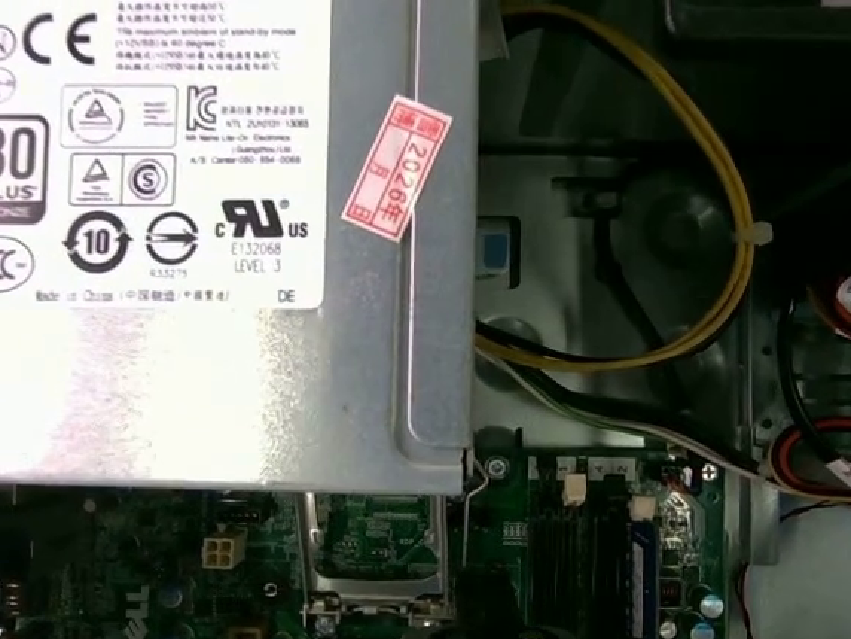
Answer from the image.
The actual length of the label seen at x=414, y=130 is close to 1.5 cm.
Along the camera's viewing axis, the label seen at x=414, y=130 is 6.4 cm out.
